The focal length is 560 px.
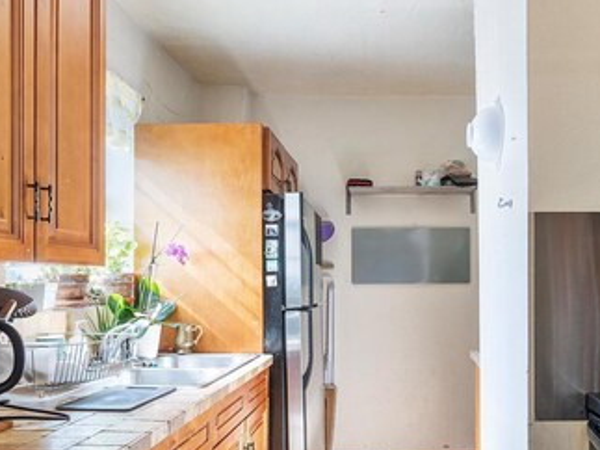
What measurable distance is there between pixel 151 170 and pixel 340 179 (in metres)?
1.32

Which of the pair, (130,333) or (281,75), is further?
(281,75)

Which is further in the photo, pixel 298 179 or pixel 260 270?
pixel 298 179

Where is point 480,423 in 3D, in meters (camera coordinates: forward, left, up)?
(2.21, -0.76, -0.84)

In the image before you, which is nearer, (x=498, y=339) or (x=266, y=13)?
(x=498, y=339)

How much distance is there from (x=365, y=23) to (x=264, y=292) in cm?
137

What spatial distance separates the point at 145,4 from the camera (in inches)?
108

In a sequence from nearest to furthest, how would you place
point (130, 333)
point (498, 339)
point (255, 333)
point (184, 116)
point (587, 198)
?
point (587, 198) < point (498, 339) < point (130, 333) < point (255, 333) < point (184, 116)

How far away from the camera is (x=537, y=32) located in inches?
59.5

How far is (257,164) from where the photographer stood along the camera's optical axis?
2.78 meters

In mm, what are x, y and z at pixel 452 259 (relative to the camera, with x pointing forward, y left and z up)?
(3570, -1006, -227)

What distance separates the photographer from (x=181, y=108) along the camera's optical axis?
3415 mm

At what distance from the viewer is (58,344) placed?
180cm

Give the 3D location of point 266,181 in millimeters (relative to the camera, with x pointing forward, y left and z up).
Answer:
(2822, 146, 201)

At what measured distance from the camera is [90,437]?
4.07 ft

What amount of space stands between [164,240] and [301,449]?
1.21 m

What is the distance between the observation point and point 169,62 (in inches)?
130

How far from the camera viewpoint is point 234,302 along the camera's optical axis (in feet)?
8.89

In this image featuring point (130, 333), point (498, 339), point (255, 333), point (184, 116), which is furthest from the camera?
point (184, 116)

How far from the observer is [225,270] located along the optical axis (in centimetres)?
274

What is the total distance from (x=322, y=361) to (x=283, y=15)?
1.78 metres

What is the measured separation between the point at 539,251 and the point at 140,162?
203cm

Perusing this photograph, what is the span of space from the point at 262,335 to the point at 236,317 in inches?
6.0
